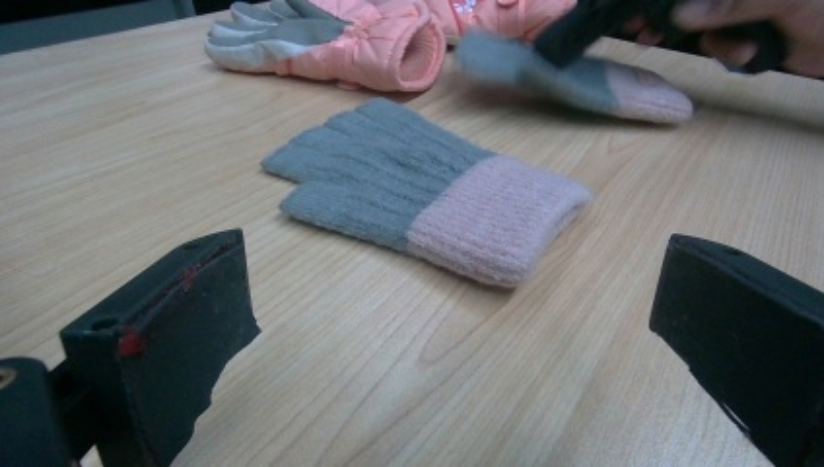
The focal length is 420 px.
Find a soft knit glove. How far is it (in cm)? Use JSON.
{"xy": [601, 86], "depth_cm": 28.1}
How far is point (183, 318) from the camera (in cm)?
7.2
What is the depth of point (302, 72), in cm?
32.2
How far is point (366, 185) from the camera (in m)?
0.205
